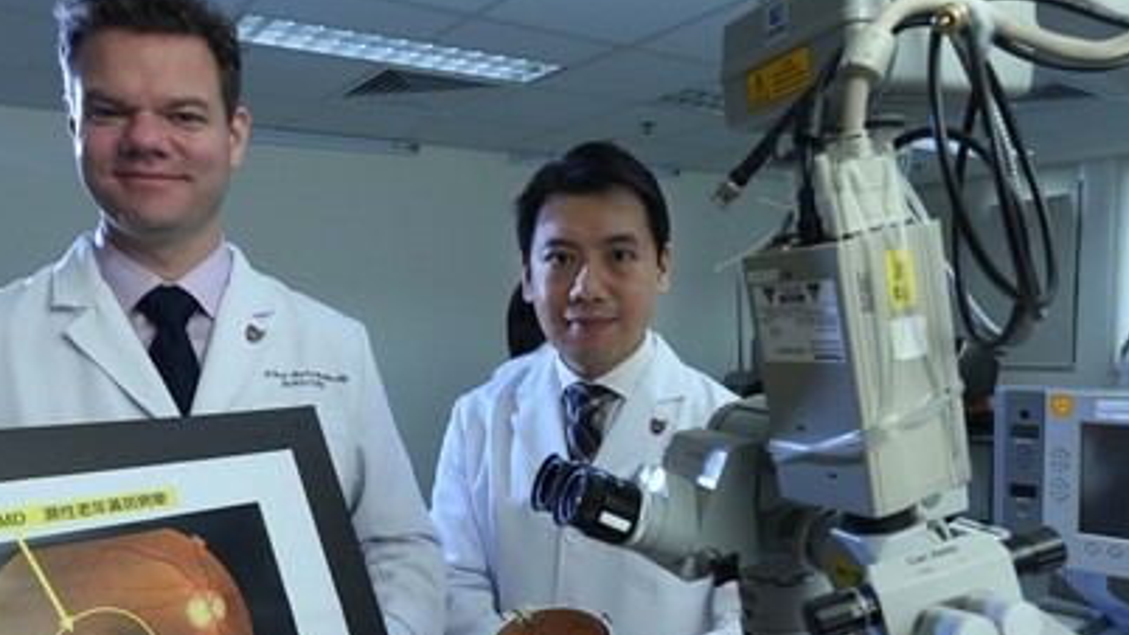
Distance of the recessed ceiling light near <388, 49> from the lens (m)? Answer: It's about 2.69 meters away.
